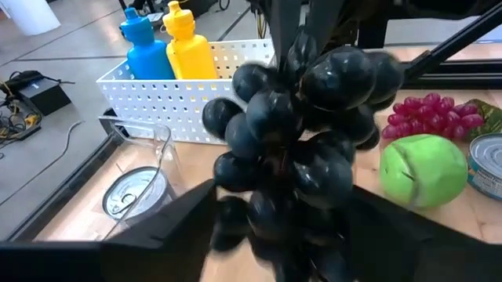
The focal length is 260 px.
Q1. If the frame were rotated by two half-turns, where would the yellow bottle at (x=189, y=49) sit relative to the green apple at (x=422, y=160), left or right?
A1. Left.

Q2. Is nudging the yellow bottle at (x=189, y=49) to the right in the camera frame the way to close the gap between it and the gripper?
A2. Yes.

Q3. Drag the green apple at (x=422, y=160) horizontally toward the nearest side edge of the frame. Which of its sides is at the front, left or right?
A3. Right.

